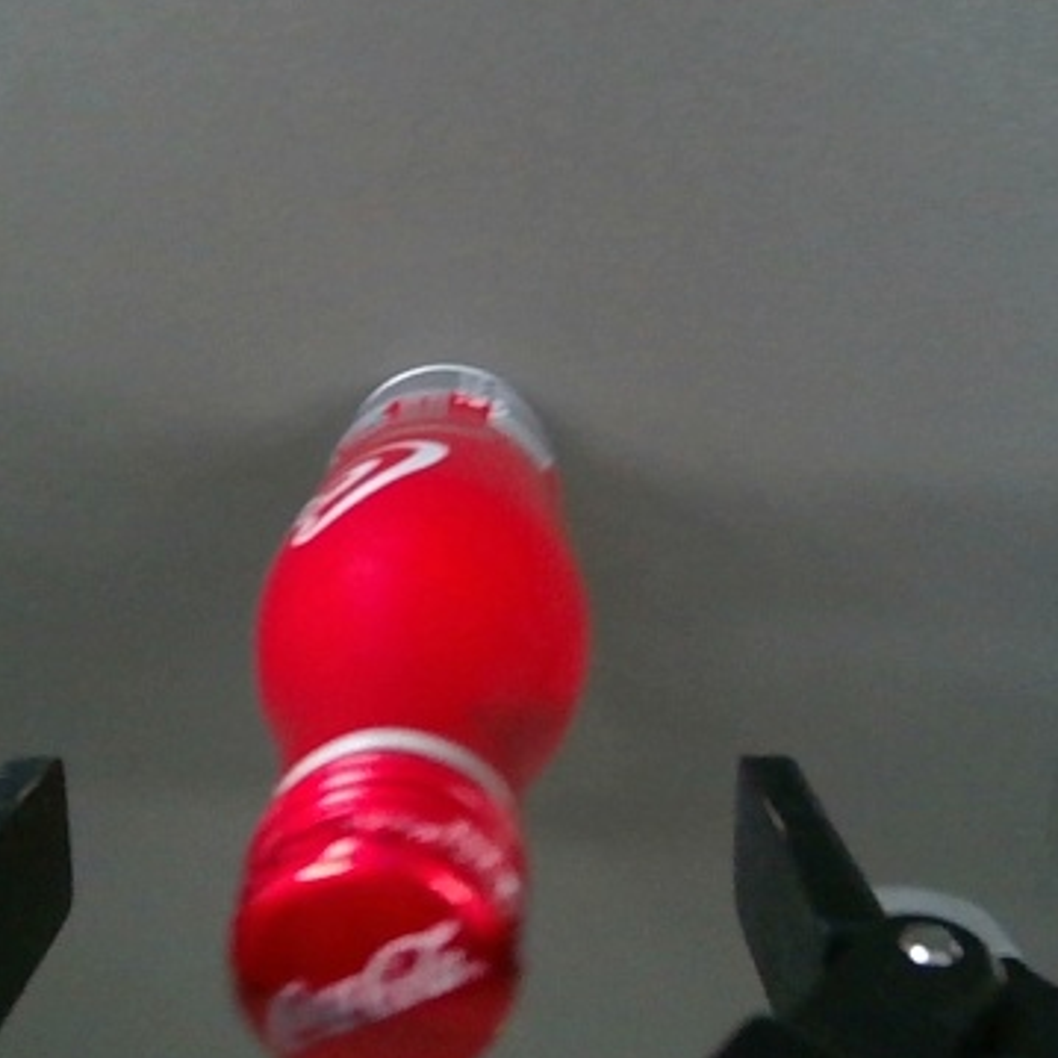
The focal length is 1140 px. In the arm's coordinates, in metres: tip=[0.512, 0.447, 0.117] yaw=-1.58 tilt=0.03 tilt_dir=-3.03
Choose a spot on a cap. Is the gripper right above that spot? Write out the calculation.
Cap: at (378, 947)
Spot straight below the gripper: (390, 777)
Offset right in the picture ~ 0.001 m
Offset up in the picture ~ 0.004 m
Picture right, in the arm's axes = (cos(yaw), sin(yaw)) = (cos(-1.58), sin(-1.58)) = (-0.009, -1.000)
Picture up, in the arm's axes = (-sin(yaw), cos(yaw)) = (1.000, -0.009)
Move = offset right * picture right + offset up * picture up = 0.001 * (-0.009, -1.000) + 0.004 * (1.000, -0.009) = (0.004, -0.001) m
New position = tip + move = (0.512, 0.447) + (0.004, -0.001) = (0.516, 0.446) m
Distance to move = sqrt(0.004**2 + (-0.001)**2) = 0.004 m
Lined up (within 0.02 m)? 0.004 < 0.02, so yes
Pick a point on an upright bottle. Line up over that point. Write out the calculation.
Upright bottle: at (419, 620)
Spot straight below the gripper: (390, 777)
Offset right in the picture ~ 0.005 m
Offset up in the picture ~ 0.022 m
Picture right, in the arm's axes = (cos(yaw), sin(yaw)) = (cos(-1.58), sin(-1.58)) = (-0.009, -1.000)
Picture up, in the arm's axes = (-sin(yaw), cos(yaw)) = (1.000, -0.009)
Move = offset right * picture right + offset up * picture up = 0.005 * (-0.009, -1.000) + 0.022 * (1.000, -0.009) = (0.022, -0.005) m
New position = tip + move = (0.512, 0.447) + (0.022, -0.005) = (0.534, 0.442) m
Distance to move = sqrt(0.022**2 + (-0.005)**2) = 0.023 m
Lined up before moving (within 0.02 m)? 0.023 >= 0.02, so no
